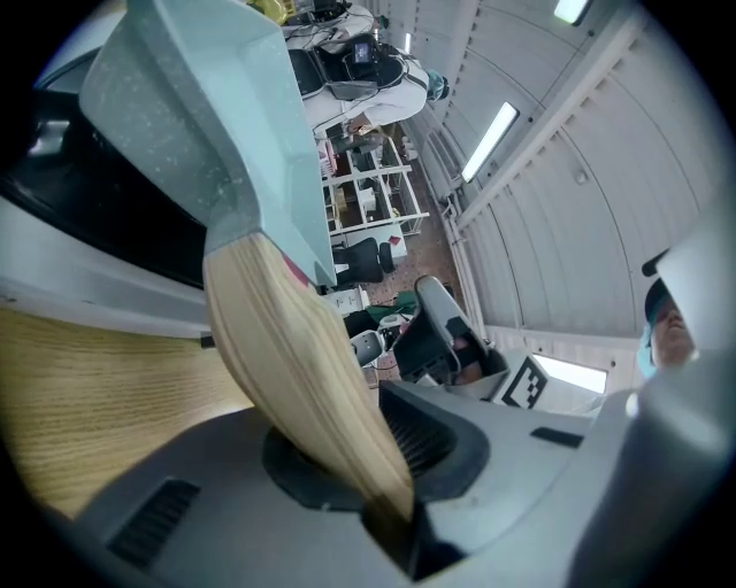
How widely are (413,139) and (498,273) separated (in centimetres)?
362.6

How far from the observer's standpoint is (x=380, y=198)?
285.1cm

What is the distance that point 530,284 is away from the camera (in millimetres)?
1789

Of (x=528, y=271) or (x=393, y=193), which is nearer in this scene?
(x=528, y=271)

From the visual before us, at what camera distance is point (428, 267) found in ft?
10.19

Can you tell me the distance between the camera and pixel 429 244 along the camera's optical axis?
3127 mm

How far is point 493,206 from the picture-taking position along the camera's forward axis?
209.6 cm

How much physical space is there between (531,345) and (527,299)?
65.5 centimetres

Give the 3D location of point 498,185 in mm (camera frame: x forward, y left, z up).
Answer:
(1747, -1630, 1425)

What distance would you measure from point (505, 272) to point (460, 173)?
1.72 meters

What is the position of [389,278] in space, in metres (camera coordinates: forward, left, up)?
(3.053, -0.284, 0.284)

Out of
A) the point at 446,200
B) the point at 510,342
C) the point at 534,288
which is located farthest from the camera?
the point at 446,200

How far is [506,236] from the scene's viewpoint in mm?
2035

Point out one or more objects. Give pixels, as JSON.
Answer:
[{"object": "pan", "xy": [220, 128]}, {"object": "handle", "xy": [289, 369]}]

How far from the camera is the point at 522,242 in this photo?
1781 millimetres

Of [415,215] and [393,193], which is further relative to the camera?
[393,193]

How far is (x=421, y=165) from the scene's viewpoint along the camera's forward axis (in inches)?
128.08

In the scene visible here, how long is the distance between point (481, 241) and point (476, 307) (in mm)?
1117
